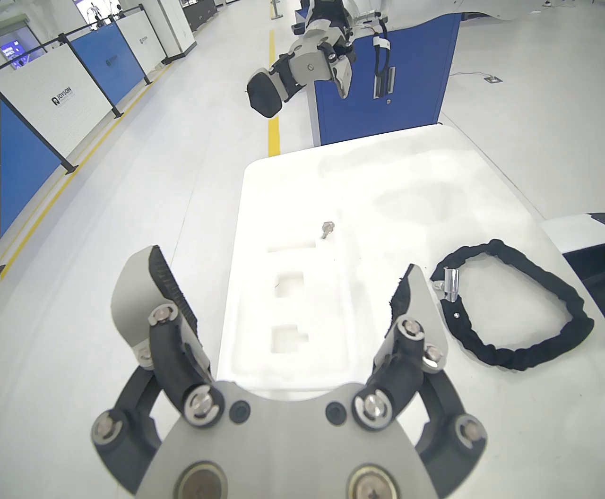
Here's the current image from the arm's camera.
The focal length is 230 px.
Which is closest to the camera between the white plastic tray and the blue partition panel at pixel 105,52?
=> The white plastic tray is nearer.
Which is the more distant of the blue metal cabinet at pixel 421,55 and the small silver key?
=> My answer is the blue metal cabinet.
